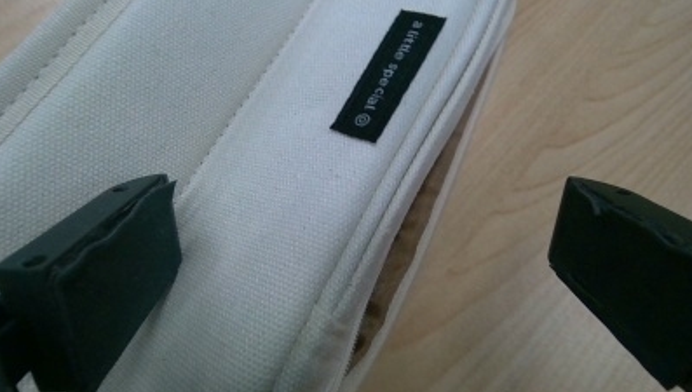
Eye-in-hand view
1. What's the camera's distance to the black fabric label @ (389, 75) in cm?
The black fabric label @ (389, 75) has a depth from the camera of 11.8 centimetres.
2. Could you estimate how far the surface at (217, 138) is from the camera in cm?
The surface at (217, 138) is at a depth of 11.4 centimetres.
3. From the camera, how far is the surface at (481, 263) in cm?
The distance from the camera to the surface at (481, 263) is 12.2 centimetres.
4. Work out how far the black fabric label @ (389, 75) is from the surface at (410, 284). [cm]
Measured point to point, the black fabric label @ (389, 75) and the surface at (410, 284) are 6.5 centimetres apart.
